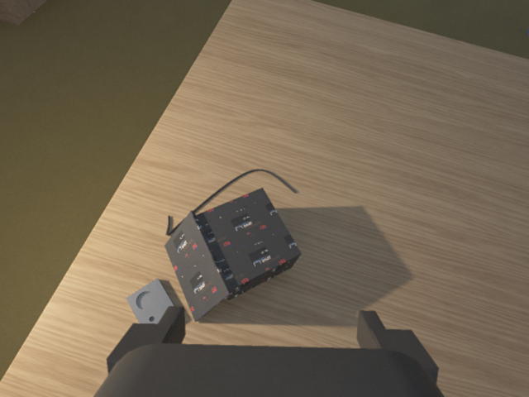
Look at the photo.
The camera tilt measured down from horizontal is 62°.
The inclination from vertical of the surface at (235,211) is 90°.
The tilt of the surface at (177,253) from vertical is 34°.
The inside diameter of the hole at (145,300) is 24 millimeters.
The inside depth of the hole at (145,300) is 3 millimeters.
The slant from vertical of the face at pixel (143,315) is 90°.
